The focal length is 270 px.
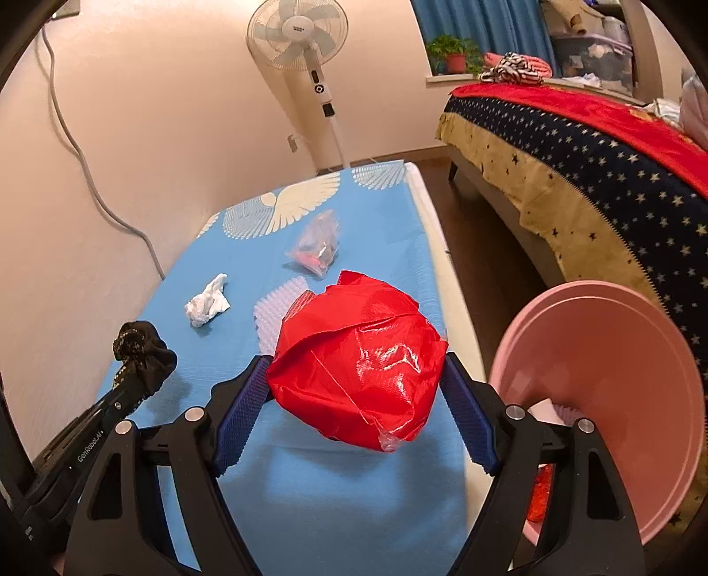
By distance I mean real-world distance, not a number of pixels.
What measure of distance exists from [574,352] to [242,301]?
0.395m

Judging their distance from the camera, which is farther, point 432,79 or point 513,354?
point 432,79

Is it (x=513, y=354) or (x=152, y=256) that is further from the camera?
(x=152, y=256)

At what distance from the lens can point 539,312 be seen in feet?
0.659

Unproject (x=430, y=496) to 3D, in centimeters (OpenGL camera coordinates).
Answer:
(4.1, -11.0, -11.2)

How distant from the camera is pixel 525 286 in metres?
0.666

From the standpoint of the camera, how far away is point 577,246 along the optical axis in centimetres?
29.9

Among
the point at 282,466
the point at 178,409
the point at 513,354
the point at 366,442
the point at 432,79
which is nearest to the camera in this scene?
the point at 366,442

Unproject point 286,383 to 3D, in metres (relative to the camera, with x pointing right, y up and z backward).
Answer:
(-0.027, -0.037, -0.105)

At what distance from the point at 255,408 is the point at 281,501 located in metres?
0.100

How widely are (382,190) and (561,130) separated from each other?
1.026 feet

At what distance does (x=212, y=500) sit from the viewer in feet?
0.134

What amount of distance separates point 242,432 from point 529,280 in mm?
812

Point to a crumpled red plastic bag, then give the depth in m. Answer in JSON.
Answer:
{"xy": [358, 363], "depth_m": 0.100}

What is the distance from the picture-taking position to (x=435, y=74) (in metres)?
1.129

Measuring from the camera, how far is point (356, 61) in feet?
3.440

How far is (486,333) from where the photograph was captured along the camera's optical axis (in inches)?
24.12

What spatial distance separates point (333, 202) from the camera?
436mm

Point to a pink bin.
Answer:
[619, 398]
